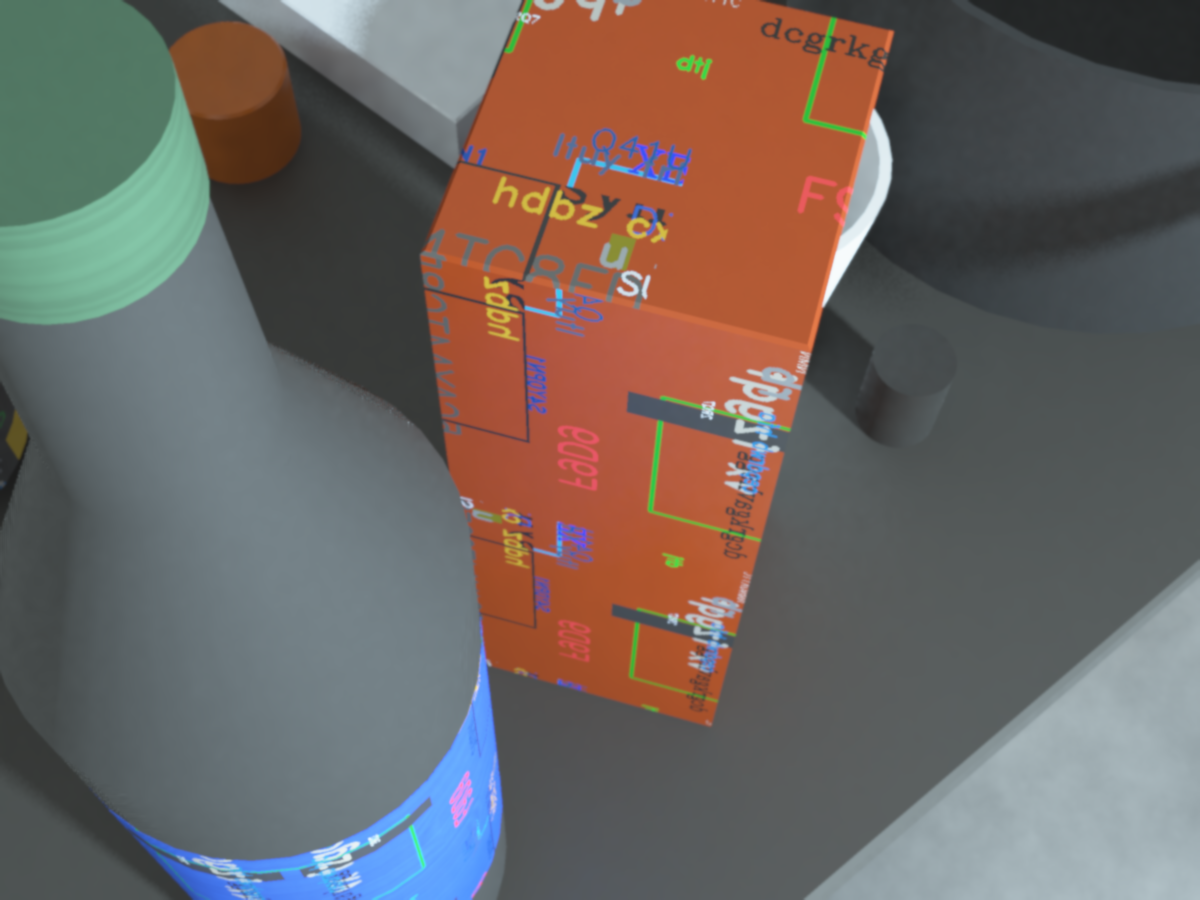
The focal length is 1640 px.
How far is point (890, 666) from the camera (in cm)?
45.1
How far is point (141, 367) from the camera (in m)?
0.178
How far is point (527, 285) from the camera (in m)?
0.271
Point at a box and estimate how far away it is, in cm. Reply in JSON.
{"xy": [638, 321], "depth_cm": 27.1}
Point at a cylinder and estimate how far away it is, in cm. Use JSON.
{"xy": [238, 100], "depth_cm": 49.3}
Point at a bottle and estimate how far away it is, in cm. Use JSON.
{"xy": [217, 521], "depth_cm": 20.9}
